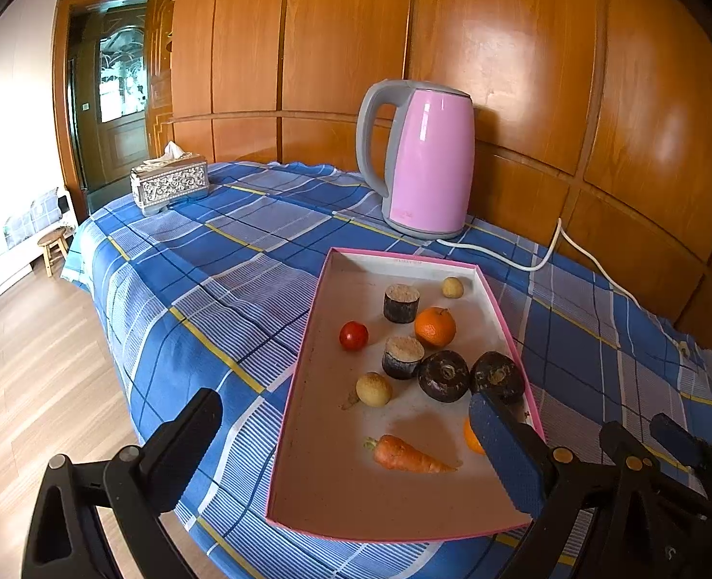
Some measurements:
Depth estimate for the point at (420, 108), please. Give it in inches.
13.8 in
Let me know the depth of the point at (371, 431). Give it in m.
0.196 m
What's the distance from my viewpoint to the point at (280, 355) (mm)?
248 mm
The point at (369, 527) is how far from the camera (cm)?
13.9 cm
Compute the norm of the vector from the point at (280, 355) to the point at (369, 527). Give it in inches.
6.3 in
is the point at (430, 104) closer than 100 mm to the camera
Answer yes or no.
no
